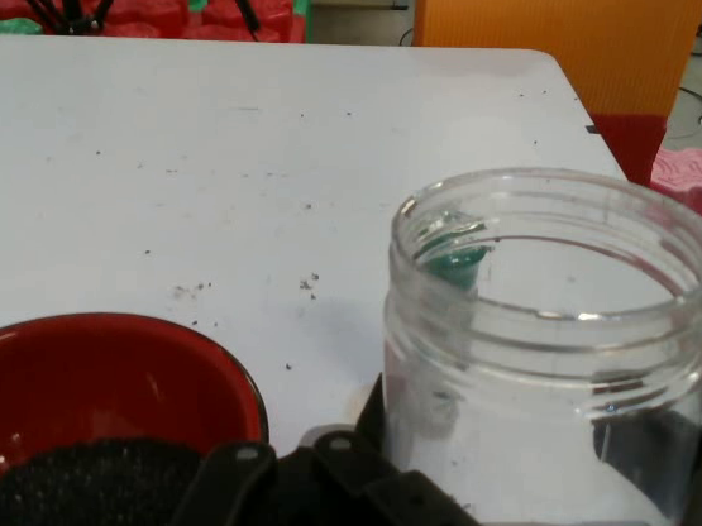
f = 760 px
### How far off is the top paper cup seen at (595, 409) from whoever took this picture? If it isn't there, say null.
null

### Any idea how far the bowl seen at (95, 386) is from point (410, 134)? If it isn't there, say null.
about 36.3 cm

